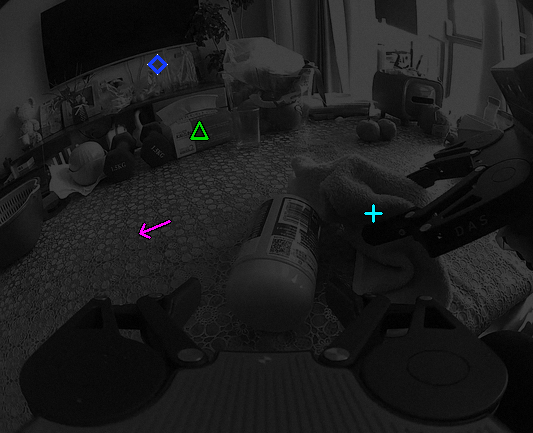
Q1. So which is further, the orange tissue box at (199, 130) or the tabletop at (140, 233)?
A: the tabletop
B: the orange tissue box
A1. B

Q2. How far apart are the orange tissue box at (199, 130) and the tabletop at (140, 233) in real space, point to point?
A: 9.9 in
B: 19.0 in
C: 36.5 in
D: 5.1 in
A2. A

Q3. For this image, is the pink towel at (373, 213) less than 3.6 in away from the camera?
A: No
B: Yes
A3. A

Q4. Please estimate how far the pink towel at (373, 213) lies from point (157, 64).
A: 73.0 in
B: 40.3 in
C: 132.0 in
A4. A

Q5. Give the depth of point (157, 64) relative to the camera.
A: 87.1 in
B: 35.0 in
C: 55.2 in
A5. C

